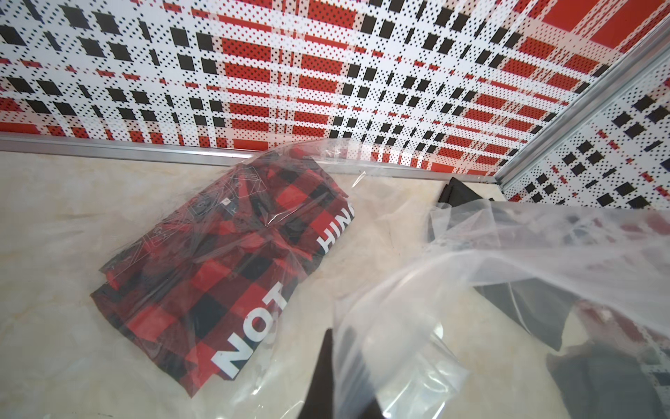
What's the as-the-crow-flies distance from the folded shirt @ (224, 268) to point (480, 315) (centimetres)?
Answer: 41.8 centimeters.
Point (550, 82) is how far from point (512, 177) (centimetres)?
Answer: 24.9 centimeters.
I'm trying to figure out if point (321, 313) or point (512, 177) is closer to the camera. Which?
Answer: Point (321, 313).
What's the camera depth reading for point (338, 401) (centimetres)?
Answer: 6.5 centimeters.
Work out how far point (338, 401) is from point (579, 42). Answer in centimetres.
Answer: 62.7 centimeters.
